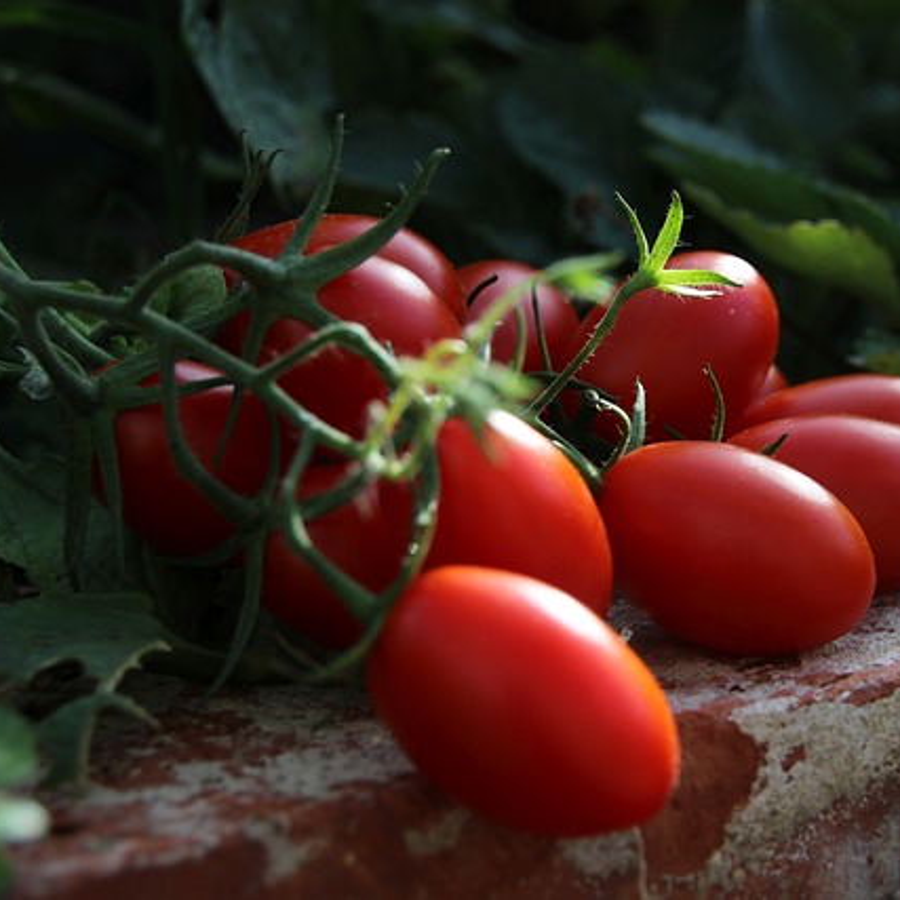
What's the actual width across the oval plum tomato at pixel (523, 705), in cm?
Somewhere near 3.6 centimeters.
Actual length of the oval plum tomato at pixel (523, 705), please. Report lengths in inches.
Roughly 2.1 inches.
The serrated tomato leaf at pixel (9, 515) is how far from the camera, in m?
The depth is 0.462 meters.
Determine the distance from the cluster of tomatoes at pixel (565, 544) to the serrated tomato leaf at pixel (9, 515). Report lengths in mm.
It's about 113 millimeters.
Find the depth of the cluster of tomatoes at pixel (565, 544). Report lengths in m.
0.418 meters, roughly.
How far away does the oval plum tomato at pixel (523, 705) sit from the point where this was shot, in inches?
That's 15.1 inches.
